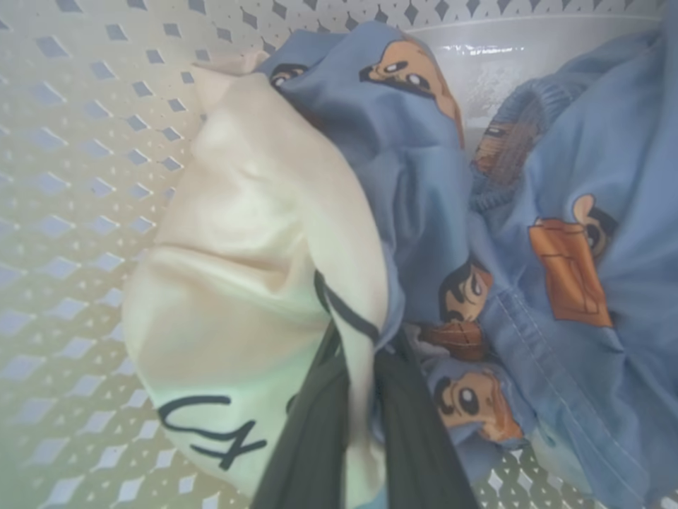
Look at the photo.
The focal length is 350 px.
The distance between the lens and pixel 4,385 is 102mm.
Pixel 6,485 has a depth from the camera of 98mm.
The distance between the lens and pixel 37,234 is 111mm.
